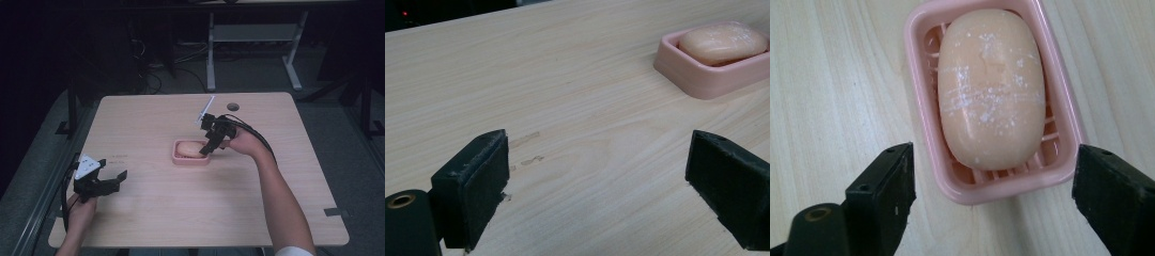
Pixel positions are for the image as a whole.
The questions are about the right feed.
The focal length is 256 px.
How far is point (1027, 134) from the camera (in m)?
0.129
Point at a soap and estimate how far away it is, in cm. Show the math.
Pixel: (991, 88)
Edge pixels: (938, 89), (1044, 89)
Apparent size = 1044 - 938 = 106 px
Real size ≈ 5.6 cm
Distance from the camera = focal length · real size / apparent size = 256 · 5.6 / 106 = 13.5 cm
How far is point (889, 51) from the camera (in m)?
0.184
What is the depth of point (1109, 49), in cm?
17.6
